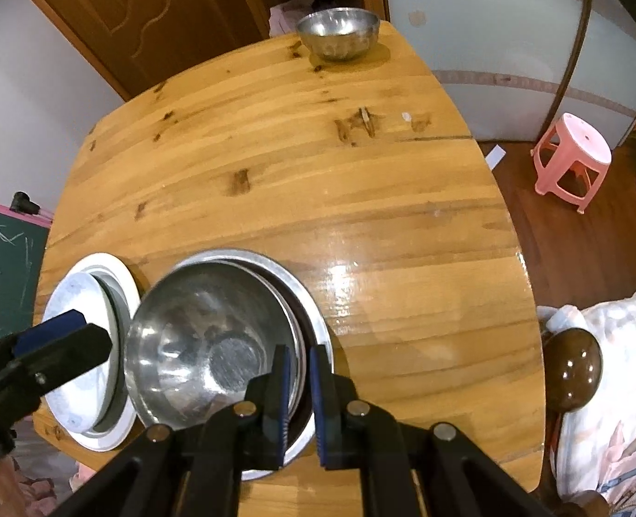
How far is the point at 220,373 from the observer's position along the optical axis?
173 millimetres

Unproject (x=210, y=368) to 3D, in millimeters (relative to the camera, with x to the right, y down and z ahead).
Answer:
(-75, 76, 176)

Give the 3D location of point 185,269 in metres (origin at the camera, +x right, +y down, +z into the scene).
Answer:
(-0.084, 0.006, 0.165)

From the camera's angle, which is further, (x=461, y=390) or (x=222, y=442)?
(x=461, y=390)

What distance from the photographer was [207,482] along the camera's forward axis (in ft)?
0.148

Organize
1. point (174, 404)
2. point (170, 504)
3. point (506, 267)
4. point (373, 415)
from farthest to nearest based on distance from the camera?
1. point (506, 267)
2. point (174, 404)
3. point (373, 415)
4. point (170, 504)

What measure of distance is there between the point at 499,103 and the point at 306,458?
1208 mm

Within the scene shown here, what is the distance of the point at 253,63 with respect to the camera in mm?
360

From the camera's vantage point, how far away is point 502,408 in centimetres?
15.3

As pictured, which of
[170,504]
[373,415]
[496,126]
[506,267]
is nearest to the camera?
[170,504]

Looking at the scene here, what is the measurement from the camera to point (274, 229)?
9.38 inches

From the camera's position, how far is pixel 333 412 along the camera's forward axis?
76 millimetres

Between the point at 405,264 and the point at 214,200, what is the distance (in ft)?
0.622

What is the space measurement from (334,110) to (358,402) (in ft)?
0.942

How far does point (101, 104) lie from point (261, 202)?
150.6cm

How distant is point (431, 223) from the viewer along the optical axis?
214mm

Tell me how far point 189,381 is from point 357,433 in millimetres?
140

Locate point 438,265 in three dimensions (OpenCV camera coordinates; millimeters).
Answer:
(91, 4, 201)

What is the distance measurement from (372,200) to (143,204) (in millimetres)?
262

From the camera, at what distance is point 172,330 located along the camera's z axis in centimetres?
17.0

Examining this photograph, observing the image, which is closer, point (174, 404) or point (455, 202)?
point (174, 404)

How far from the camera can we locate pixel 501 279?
187mm

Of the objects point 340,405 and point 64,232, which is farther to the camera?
point 64,232
